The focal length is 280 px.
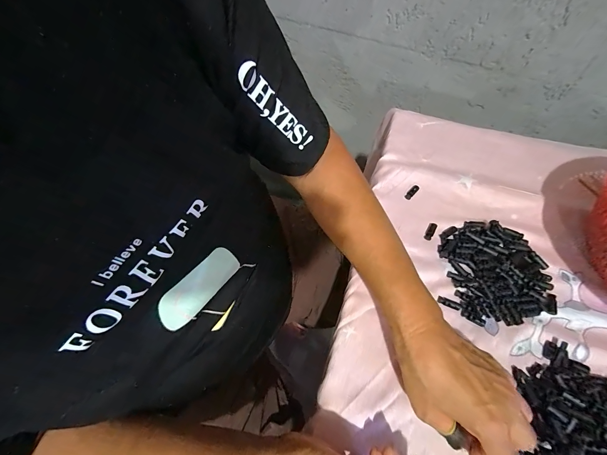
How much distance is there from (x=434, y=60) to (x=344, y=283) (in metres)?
0.564

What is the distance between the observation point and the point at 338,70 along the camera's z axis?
0.753 metres

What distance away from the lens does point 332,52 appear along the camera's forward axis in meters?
0.718

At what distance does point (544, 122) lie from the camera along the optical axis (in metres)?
0.686

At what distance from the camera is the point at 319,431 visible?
27.9 centimetres

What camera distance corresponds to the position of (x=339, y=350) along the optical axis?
0.314 meters

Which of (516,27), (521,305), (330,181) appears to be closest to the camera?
(330,181)

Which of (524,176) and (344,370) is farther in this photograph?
(524,176)

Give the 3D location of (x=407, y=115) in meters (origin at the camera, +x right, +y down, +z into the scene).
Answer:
(0.182, -0.195, 0.484)

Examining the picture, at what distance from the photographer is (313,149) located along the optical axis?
28.3 cm

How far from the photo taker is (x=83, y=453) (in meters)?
0.241

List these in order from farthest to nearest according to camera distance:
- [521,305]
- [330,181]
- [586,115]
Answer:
[586,115] > [521,305] > [330,181]

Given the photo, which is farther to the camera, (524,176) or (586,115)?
(586,115)

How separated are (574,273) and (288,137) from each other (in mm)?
399

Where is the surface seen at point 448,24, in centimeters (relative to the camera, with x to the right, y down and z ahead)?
(30.4, -42.5, 58.3)

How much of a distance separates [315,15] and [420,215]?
56.6 centimetres

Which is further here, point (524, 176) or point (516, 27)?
point (516, 27)

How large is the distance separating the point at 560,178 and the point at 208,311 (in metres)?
0.528

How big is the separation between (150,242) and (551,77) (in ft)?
2.707

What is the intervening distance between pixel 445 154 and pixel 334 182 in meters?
0.250

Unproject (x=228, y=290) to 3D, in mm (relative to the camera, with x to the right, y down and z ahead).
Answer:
(-73, 62, 272)

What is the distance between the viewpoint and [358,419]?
282 mm

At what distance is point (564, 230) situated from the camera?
0.380 meters
